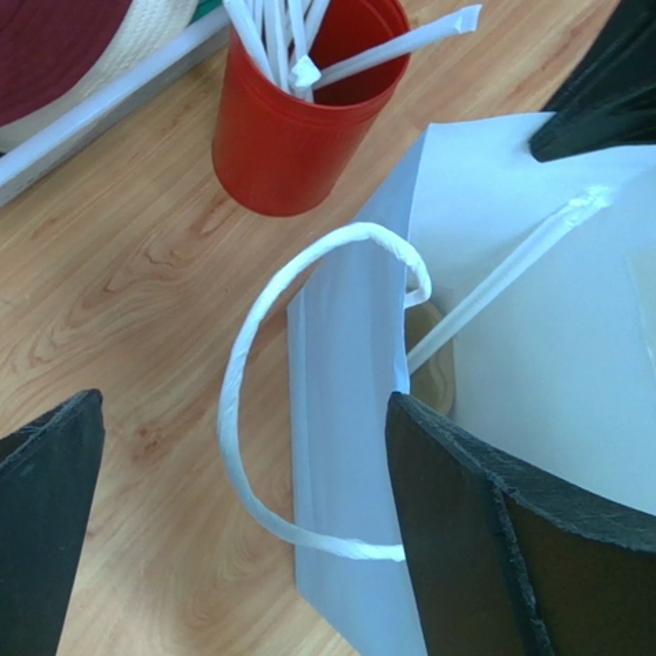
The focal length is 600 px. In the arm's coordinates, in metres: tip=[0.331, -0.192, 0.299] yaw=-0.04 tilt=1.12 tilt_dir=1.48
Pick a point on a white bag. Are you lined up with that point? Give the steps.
White bag: at (626, 385)
Spot straight below the gripper: (201, 454)
Gap right in the picture ≈ 0.187 m
Gap up in the picture ≈ 0.026 m
Picture right, in the arm's axes = (cos(yaw), sin(yaw)) = (cos(-0.04), sin(-0.04)) = (0.999, -0.040)
Picture up, in the arm's axes = (-sin(yaw), cos(yaw)) = (0.040, 0.999)
Move = gap right · picture right + gap up · picture up = 0.187 · (0.999, -0.040) + 0.026 · (0.040, 0.999) = (0.188, 0.018) m
Goal = tip + move = (0.331, -0.192) + (0.188, 0.018) = (0.519, -0.174) m
Length of the move = √(0.188² + 0.018²) = 0.189 m
Lined up (within 0.02 m)? 0.189 ≥ 0.02, so no
